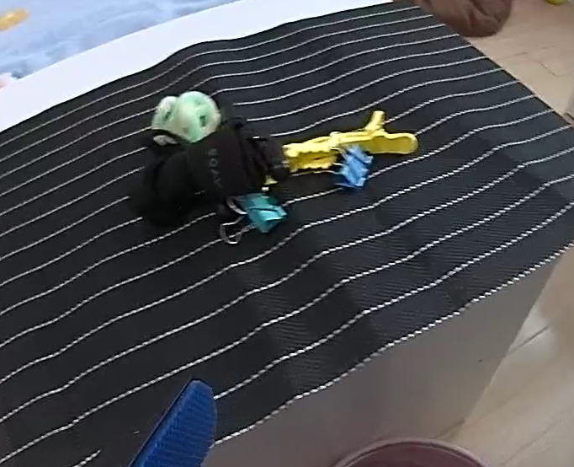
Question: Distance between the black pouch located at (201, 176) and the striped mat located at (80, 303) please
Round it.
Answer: about 9 centimetres

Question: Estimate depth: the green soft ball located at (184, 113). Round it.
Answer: about 31 centimetres

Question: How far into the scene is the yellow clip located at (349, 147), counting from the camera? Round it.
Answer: about 30 centimetres

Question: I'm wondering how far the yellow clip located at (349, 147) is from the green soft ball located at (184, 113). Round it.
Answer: about 10 centimetres

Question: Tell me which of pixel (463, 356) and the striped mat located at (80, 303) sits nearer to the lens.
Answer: the striped mat located at (80, 303)

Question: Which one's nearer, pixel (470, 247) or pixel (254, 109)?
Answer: pixel (470, 247)

